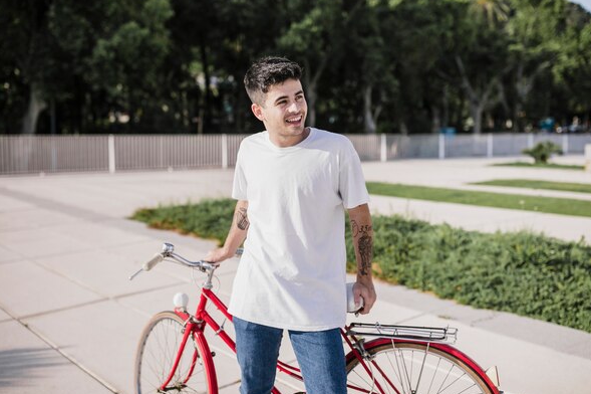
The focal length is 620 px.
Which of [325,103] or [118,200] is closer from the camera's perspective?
[118,200]

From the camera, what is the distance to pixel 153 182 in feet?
59.1

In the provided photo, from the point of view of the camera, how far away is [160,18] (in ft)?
85.0

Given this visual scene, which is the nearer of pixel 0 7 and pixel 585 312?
pixel 585 312

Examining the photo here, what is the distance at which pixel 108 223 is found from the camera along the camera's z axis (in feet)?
32.6

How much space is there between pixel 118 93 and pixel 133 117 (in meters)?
6.18

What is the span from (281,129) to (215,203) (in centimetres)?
791

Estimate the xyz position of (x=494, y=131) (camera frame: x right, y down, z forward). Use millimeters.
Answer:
(18042, -5969, 55987)

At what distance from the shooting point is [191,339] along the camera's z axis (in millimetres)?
2801

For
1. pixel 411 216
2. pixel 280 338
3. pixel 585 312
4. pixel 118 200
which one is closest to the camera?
pixel 280 338

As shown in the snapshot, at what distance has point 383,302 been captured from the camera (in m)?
5.50

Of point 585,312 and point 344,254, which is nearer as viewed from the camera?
point 344,254

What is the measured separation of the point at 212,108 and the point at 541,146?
25766mm

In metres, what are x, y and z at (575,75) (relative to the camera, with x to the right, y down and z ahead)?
(20.35, -8.79, 44.84)

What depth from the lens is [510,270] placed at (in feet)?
18.1

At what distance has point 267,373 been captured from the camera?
2.44 metres

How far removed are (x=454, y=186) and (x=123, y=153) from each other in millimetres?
12560

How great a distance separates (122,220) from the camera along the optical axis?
10282 millimetres

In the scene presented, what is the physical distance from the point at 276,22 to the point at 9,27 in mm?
12490

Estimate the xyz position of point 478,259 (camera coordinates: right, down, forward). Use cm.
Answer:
(173, 60, 585)

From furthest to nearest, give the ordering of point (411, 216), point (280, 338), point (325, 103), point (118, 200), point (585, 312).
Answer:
point (325, 103) → point (118, 200) → point (411, 216) → point (585, 312) → point (280, 338)

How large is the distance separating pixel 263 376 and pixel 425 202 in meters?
10.3

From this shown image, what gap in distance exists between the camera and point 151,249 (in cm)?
788
